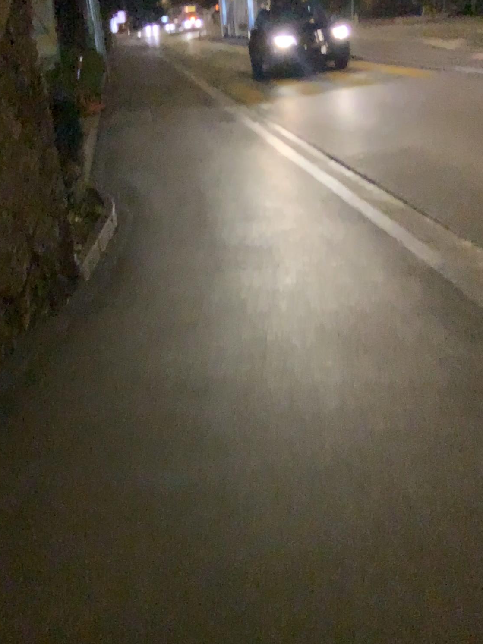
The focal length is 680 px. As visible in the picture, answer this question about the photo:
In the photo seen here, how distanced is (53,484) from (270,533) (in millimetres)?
773

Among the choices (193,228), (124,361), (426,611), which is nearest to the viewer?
(426,611)

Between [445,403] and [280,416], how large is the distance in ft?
2.11

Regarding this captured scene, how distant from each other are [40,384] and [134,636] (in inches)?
59.2

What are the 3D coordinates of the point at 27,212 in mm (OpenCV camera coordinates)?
(-1101, -563, 3500)

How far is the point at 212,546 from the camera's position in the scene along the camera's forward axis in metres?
1.98

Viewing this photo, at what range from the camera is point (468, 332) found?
3258mm

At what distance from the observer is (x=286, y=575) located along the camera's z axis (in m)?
1.87

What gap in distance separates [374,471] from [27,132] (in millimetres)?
2472

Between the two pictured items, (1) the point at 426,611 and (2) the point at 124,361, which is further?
(2) the point at 124,361

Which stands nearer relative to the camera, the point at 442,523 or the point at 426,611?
the point at 426,611

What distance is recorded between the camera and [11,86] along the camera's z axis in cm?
336

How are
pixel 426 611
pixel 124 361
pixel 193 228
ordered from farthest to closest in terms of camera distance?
pixel 193 228 → pixel 124 361 → pixel 426 611

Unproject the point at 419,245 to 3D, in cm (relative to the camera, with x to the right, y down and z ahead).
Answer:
(116, -50, 452)

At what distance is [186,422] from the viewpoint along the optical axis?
2613 mm

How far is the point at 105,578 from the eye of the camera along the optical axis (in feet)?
6.17

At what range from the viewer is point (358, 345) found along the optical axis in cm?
316

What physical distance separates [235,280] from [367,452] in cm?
182

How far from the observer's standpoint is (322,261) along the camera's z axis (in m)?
4.25

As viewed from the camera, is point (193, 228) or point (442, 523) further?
point (193, 228)

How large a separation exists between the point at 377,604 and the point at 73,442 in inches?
49.9

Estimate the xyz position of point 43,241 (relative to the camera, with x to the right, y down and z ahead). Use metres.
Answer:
(-1.08, -0.44, 3.71)

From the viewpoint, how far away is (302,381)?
9.45 feet
